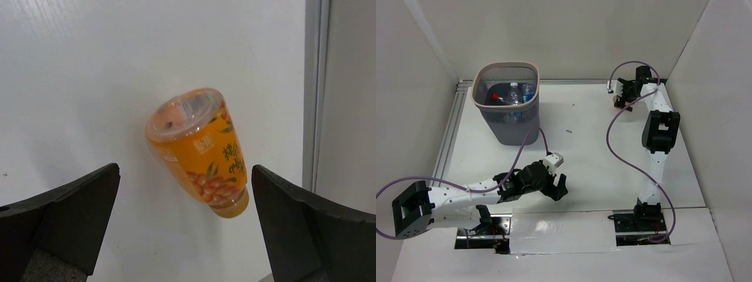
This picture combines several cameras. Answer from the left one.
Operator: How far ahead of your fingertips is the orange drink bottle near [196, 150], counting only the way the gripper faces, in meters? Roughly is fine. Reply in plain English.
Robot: The along-axis distance from the fingertips to the orange drink bottle near [196, 150] works out to 0.01 m.
